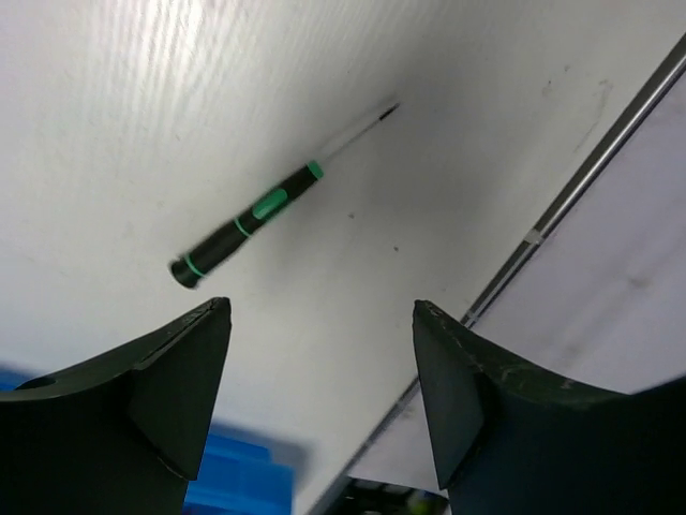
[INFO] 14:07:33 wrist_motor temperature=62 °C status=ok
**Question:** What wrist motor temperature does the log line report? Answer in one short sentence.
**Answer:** The log reports a wrist motor temperature of 62 °C.

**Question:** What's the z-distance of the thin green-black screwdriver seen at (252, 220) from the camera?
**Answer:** ~8.5 inches.

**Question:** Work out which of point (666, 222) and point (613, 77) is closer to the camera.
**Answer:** Point (613, 77).

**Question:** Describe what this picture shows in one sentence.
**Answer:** A black and green screwdriver lies on a white surface in front of two open black gripper fingers, with a blue plastic object at the lower left.

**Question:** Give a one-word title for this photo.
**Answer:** Screwdriver

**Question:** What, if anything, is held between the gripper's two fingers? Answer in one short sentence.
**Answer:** The gripper is not holding anything.

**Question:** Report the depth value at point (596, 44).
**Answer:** ~7.5 inches.

